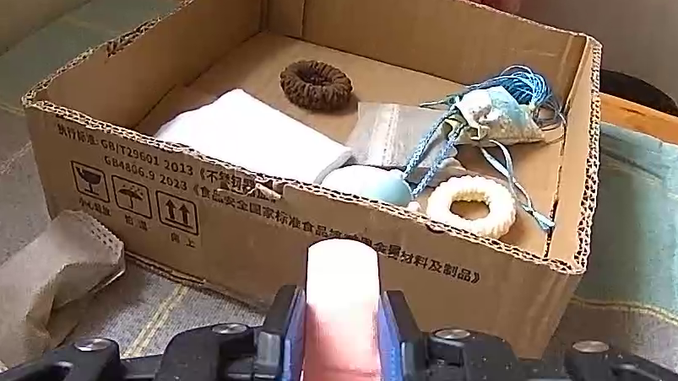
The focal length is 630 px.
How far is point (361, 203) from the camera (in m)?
0.223
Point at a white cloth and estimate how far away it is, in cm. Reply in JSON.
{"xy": [238, 130], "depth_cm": 34.0}
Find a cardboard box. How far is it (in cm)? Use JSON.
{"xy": [229, 228], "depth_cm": 25.3}
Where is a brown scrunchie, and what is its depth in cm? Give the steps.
Pixel: (313, 84)
Edges: (281, 84), (351, 88)
Apparent span = sqrt((351 - 281)^2 + (88 - 84)^2) = 70 px
Physical span ≈ 4.4 cm
Depth = focal length * physical span / apparent span = 630 * 4.4 / 70 = 39.6 cm
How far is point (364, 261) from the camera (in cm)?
14.6
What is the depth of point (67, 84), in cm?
28.4
